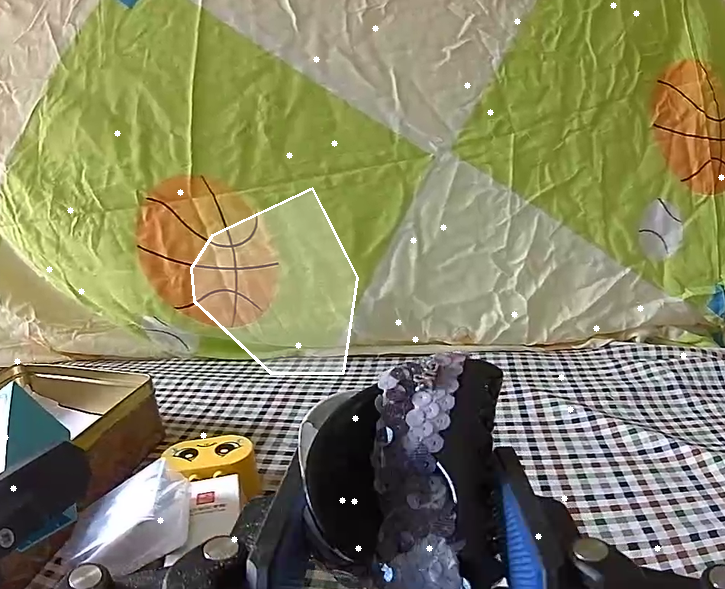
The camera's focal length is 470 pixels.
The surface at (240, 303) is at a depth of 46.7 cm.
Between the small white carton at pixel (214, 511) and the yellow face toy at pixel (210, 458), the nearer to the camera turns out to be the small white carton.
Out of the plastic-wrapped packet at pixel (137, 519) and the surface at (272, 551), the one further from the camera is the plastic-wrapped packet at pixel (137, 519).
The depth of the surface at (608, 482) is 25.6 cm.
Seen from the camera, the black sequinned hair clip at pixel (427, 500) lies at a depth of 9.1 cm.
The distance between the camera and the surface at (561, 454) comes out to 29.5 cm.
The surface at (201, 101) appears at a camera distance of 42.3 cm.
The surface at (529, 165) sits 43.3 cm from the camera.
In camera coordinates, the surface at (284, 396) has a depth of 41.8 cm.
